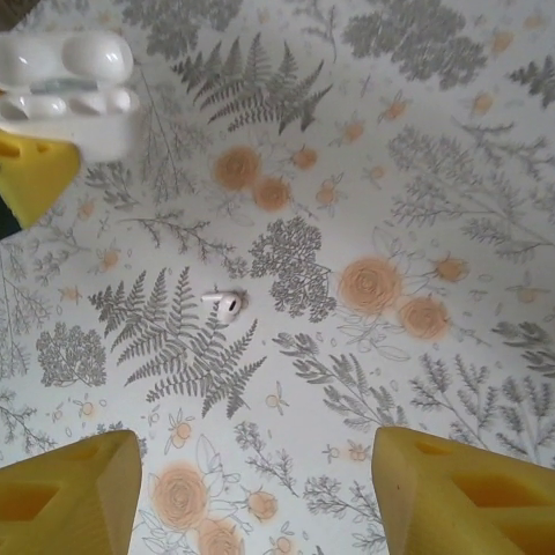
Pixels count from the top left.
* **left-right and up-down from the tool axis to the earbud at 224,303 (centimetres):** left by 1.8, down by 8.3
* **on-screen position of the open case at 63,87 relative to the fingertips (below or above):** above
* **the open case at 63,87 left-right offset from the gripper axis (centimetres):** left by 8.0
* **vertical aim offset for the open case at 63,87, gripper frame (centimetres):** up by 6.4
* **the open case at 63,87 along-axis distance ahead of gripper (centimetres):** 13.8
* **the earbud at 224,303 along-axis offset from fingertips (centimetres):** 21.8
